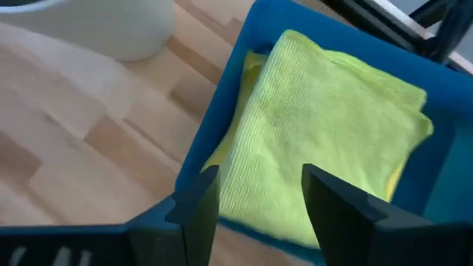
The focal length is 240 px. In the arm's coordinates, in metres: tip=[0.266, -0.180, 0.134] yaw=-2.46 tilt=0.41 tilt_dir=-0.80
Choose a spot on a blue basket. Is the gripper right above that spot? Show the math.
Blue basket: at (216, 117)
Spot straight below the gripper: (256, 164)
Error right in the picture ≈ -0.031 m
Error up in the picture ≈ 0.037 m
Picture right, in the arm's axes = (cos(yaw), sin(yaw)) = (cos(-2.46), sin(-2.46)) = (-0.777, -0.630)
Picture up, in the arm's axes = (-sin(yaw), cos(yaw)) = (0.630, -0.777)
Move = error right × picture right + error up × picture up = -0.031 × (-0.777, -0.630) + 0.037 × (0.630, -0.777) = (0.047, -0.009) m
Target = tip + move = (0.266, -0.180) + (0.047, -0.009) = (0.313, -0.189) m
Distance to move = √(0.047² + (-0.009)²) = 0.048 m
Lined up (within 0.02 m)? 0.048 ≥ 0.02, so no
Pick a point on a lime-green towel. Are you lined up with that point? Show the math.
Lime-green towel: at (324, 126)
Spot straight below the gripper: (256, 164)
Error right in the picture ≈ 0.053 m
Error up in the picture ≈ 0.028 m
Picture right, in the arm's axes = (cos(yaw), sin(yaw)) = (cos(-2.46), sin(-2.46)) = (-0.777, -0.630)
Picture up, in the arm's axes = (-sin(yaw), cos(yaw)) = (0.630, -0.777)
Move = error right × picture right + error up × picture up = 0.053 × (-0.777, -0.630) + 0.028 × (0.630, -0.777) = (-0.024, -0.055) m
Target = tip + move = (0.266, -0.180) + (-0.024, -0.055) = (0.242, -0.235) m
Distance to move = √((-0.024)² + (-0.055)²) = 0.060 m
Lined up (within 0.02 m)? 0.060 ≥ 0.02, so no
